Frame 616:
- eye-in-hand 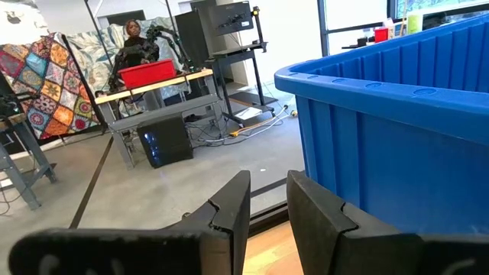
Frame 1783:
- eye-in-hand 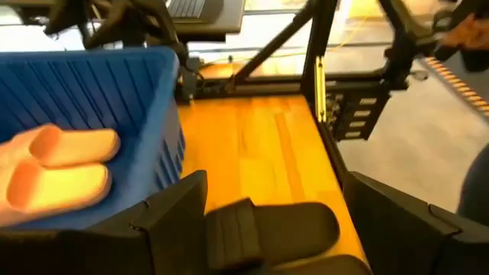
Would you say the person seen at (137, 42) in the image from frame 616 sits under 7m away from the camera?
Yep.
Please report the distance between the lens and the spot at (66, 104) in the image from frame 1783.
Roughly 0.50m.
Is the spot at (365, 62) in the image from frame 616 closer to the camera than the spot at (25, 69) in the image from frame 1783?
Yep.
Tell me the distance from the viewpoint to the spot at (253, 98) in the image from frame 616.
Roughly 4.34m.
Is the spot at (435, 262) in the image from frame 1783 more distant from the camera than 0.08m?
Nope.
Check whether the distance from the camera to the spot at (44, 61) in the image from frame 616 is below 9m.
Yep.
